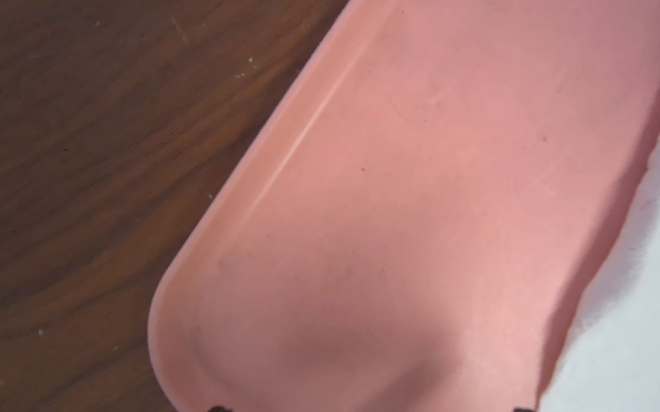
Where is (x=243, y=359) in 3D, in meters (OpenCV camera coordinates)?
(-0.031, 0.054, 0.124)

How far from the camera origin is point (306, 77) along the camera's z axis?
0.389 feet

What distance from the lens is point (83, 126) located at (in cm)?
13.0

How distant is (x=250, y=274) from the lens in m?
0.12

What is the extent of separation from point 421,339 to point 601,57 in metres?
0.12

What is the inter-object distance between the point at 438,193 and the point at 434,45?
0.05 meters

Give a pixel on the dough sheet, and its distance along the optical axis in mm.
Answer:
[653,318], 106 mm

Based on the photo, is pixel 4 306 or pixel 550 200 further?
pixel 4 306

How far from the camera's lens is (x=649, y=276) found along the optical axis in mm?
106

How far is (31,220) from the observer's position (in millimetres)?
132

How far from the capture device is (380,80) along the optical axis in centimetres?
11.8

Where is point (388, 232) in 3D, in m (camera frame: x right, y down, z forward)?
(0.023, 0.010, 0.119)

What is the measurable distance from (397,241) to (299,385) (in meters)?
0.06

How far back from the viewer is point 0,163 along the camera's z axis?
0.13 meters

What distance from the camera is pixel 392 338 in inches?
4.72

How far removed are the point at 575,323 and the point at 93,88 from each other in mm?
198

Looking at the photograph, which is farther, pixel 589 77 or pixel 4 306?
pixel 4 306
